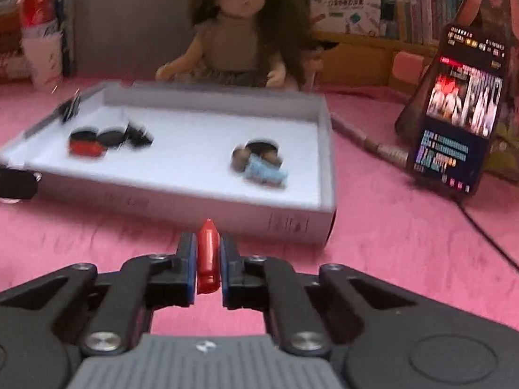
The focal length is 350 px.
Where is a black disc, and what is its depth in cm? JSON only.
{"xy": [112, 138], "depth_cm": 36.9}
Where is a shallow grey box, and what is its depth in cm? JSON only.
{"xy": [126, 186], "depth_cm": 25.5}
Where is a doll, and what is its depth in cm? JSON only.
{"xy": [248, 9], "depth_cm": 44.4}
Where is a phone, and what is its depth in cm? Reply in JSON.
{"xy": [462, 104], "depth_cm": 27.2}
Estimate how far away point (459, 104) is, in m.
0.274
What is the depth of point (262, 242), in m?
0.246
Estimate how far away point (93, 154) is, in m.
0.353
